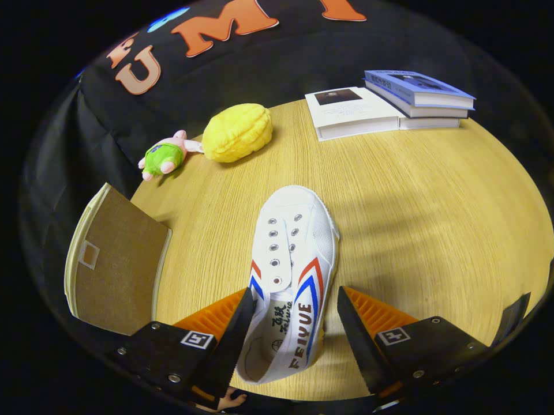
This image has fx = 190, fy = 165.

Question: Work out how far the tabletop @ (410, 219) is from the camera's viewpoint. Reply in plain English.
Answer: That's 0.17 m.

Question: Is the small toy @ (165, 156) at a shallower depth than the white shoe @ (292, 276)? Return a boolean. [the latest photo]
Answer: false

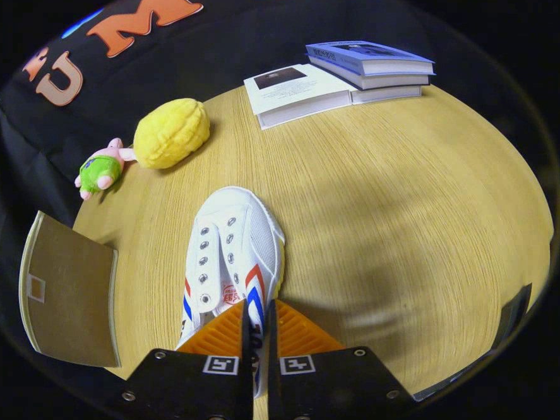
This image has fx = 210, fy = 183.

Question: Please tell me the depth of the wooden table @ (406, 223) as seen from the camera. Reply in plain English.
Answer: Roughly 0.17 m from the viewpoint.

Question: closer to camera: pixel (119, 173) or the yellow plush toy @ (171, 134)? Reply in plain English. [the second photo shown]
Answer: The yellow plush toy @ (171, 134) is the nearer one.

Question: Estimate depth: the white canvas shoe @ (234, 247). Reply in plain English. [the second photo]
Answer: 0.16 m from the camera.

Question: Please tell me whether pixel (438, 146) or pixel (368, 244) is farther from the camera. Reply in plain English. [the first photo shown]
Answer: The farther one is pixel (438, 146).

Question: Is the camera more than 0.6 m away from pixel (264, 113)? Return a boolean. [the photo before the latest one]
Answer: false

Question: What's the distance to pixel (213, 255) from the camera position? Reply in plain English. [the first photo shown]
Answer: 0.26 m, roughly.

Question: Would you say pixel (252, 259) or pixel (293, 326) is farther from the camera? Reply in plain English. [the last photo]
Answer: Pixel (252, 259), by depth.

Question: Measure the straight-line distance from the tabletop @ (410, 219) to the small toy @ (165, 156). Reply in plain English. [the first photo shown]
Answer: Roughly 0.57 m in a straight line.

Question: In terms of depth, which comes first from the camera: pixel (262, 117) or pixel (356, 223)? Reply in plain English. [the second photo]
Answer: It looks like pixel (356, 223) is nearer.

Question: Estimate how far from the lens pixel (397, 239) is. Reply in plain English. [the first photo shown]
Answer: Looks like 0.17 m.

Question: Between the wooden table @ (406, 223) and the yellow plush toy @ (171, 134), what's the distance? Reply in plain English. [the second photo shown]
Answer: It's about 0.34 m.

